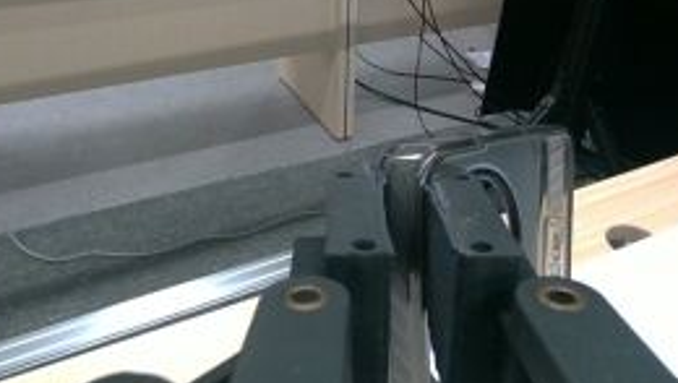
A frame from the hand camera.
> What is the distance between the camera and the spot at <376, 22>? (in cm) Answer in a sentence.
The image puts the spot at <376, 22> at a depth of 169 centimeters.
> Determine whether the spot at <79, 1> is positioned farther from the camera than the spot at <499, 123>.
no
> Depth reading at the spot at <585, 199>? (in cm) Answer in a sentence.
As far as I can tell, the spot at <585, 199> is 57 centimeters from the camera.
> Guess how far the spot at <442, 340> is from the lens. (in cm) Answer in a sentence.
The camera is separated from the spot at <442, 340> by 9 centimeters.
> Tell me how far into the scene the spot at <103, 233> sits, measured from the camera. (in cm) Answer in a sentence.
Looking through the camera, the spot at <103, 233> is about 152 centimeters away.
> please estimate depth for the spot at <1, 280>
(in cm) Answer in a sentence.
The distance between the lens and the spot at <1, 280> is 139 centimeters.
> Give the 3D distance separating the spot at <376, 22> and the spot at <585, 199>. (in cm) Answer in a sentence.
The vector from the spot at <376, 22> to the spot at <585, 199> has a length of 124 centimeters.
